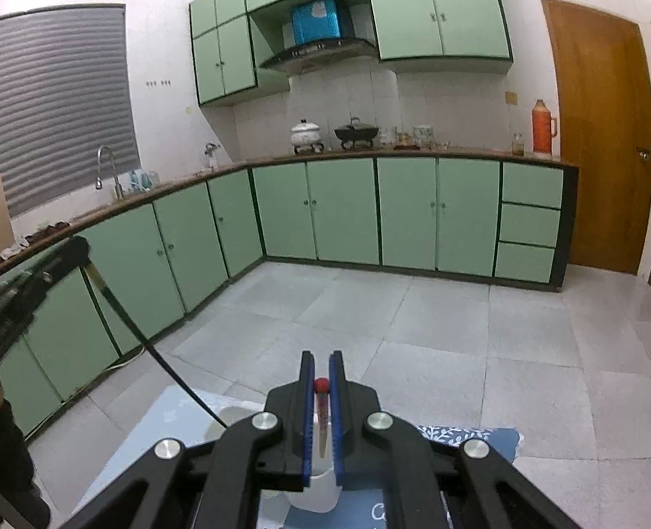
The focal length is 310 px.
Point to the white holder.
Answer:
(314, 496)

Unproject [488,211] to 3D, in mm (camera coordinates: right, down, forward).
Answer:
(908, -306, 1555)

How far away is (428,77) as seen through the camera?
1821mm

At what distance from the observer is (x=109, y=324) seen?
1276 millimetres

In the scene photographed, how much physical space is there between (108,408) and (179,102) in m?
2.21

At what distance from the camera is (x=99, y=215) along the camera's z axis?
1.18 m

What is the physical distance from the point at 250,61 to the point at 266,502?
7.967ft

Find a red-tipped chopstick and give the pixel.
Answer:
(322, 419)

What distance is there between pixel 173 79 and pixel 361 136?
1574mm

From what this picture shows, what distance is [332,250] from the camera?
213.9cm

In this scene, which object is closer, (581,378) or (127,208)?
(581,378)

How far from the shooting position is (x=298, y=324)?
159.0cm

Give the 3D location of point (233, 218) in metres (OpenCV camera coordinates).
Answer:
(-0.627, -0.323, 2.067)

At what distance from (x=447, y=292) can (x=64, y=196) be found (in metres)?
2.40

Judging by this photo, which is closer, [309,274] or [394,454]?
[394,454]

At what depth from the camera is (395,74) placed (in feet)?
6.27

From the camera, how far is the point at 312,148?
2.15 m

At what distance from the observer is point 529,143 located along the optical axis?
5.155 ft

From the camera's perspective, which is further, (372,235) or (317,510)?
(372,235)
